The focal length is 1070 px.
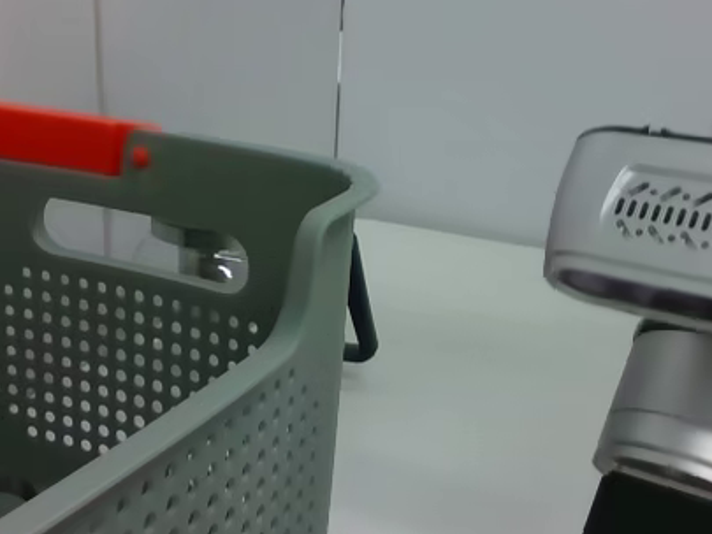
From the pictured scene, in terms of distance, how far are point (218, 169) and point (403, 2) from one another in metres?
0.553

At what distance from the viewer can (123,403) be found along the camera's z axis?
0.483m

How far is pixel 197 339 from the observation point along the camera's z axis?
45.6 cm

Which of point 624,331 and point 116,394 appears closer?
point 116,394

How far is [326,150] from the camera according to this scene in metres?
0.973

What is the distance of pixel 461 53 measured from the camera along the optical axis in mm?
928

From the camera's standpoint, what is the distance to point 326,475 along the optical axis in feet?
1.302

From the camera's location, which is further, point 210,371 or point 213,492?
point 210,371

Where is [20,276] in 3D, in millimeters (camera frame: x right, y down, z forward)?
(-153, 4, 485)

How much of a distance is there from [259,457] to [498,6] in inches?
25.49

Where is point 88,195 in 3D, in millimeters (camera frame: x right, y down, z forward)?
(-116, -31, 461)

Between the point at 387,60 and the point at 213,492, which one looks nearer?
the point at 213,492

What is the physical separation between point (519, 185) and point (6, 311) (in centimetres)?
54.7

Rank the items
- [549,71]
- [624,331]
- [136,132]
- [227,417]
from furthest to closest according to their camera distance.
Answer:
[549,71] > [624,331] > [136,132] > [227,417]

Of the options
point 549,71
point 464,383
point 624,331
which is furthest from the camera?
point 549,71

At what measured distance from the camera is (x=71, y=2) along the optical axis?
1.965ft

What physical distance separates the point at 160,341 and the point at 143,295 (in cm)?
2.2

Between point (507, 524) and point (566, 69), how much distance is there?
1.592 feet

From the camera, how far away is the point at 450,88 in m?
0.941

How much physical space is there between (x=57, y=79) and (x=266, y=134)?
0.271 m

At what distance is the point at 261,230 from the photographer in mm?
425

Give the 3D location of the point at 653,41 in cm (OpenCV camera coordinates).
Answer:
(23.4, -17.8, 86.2)

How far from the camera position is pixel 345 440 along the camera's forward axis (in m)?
0.586
